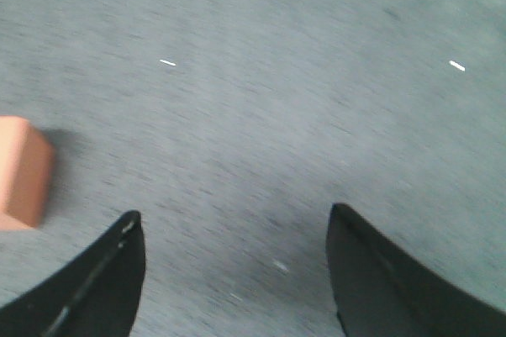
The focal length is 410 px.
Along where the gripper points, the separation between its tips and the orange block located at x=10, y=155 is 13 cm.
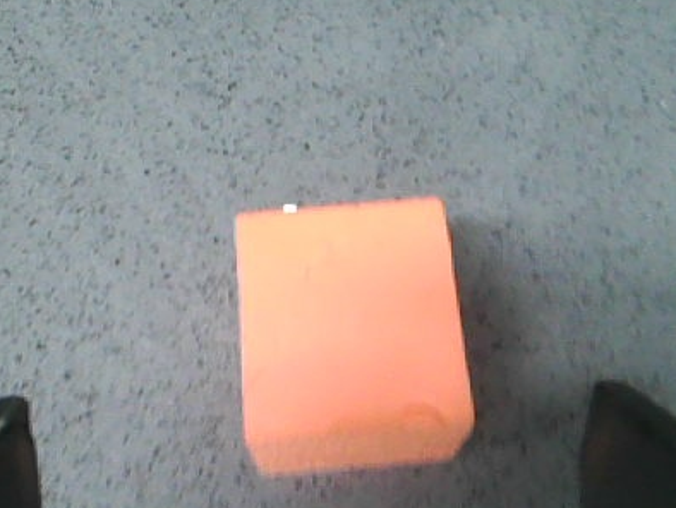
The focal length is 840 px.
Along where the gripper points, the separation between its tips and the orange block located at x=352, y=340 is 10 cm.
